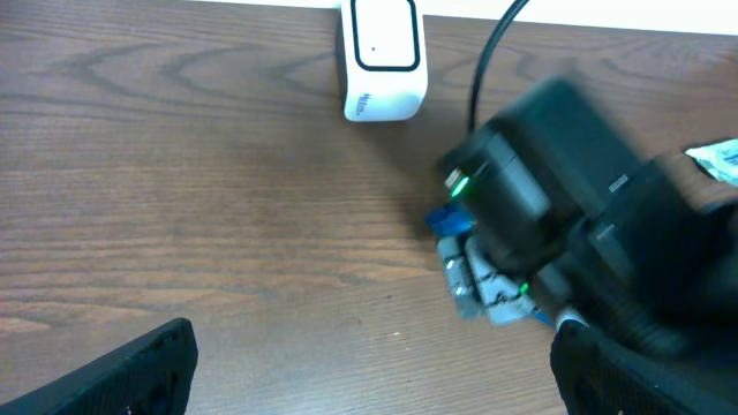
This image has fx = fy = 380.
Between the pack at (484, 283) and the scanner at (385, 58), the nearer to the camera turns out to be the pack.
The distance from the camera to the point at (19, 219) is 13 inches.
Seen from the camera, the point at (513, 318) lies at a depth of 10 inches.
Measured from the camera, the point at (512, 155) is 6 inches away.
